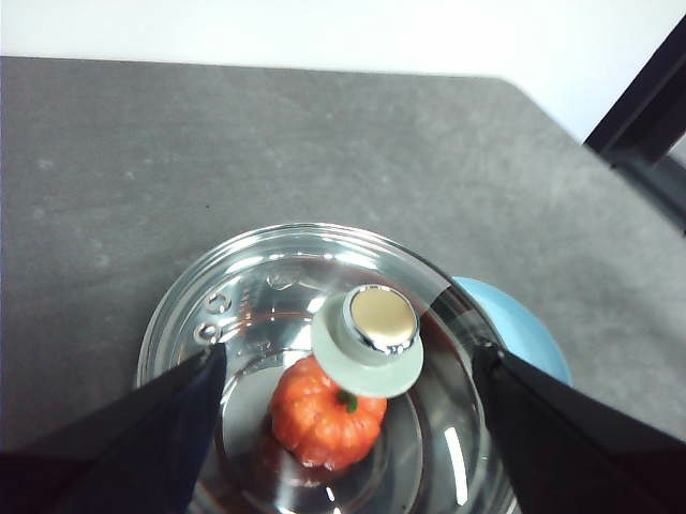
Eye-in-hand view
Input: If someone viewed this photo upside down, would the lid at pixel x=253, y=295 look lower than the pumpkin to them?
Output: Yes.
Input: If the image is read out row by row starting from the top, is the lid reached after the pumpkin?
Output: No.
